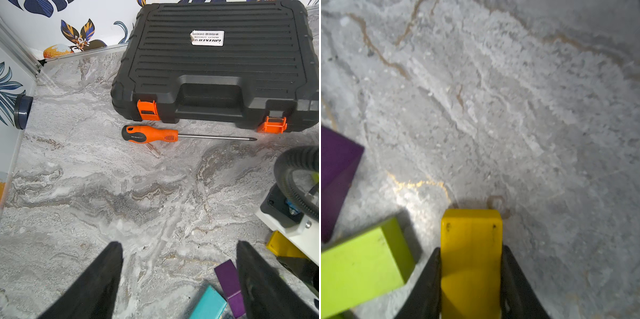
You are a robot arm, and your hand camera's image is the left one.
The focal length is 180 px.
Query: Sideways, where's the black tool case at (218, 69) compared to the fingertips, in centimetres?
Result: Approximately 7 cm to the right.
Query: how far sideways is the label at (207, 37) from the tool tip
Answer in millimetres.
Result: It's 56 mm to the right.
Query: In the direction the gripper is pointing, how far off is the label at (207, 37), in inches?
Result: About 14 in, forward only.
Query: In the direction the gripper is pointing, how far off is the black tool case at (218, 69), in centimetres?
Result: Roughly 29 cm.
